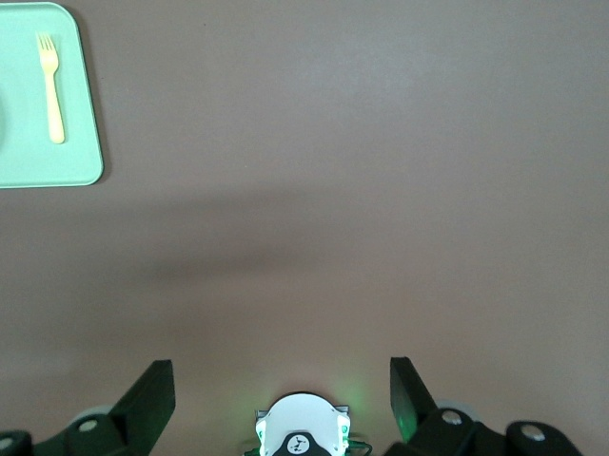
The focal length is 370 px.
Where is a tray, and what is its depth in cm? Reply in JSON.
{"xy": [32, 161], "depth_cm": 59.8}
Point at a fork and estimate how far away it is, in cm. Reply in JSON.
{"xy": [49, 61], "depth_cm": 55.2}
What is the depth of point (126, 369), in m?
0.709
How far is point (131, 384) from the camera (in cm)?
71.8
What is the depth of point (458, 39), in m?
0.537
